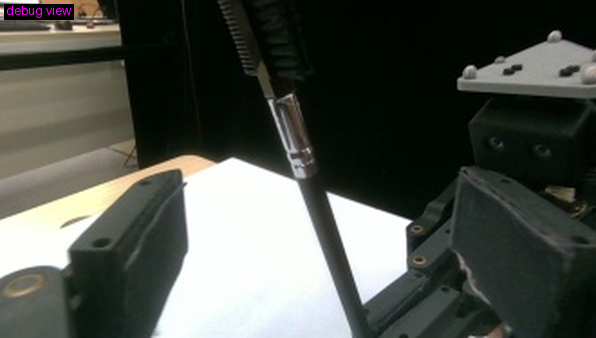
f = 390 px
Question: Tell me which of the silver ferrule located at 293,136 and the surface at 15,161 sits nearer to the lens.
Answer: the silver ferrule located at 293,136

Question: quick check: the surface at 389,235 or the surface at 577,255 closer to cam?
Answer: the surface at 577,255

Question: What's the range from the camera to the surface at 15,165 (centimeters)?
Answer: about 139.4 centimeters

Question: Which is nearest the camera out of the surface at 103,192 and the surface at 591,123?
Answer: the surface at 591,123

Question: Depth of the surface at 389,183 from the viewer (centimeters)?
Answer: about 124.2 centimeters

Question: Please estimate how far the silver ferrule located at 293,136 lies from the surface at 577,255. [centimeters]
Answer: about 5.7 centimeters

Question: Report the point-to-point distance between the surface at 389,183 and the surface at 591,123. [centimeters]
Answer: about 110.5 centimeters

